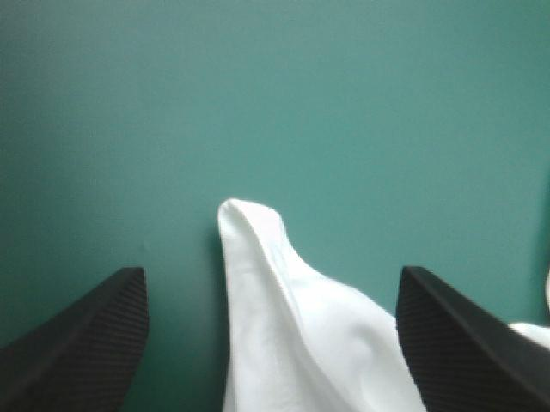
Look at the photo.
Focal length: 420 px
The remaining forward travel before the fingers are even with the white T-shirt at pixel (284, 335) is 0.025 metres.
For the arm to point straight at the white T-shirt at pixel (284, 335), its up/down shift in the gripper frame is 0.035 metres down.
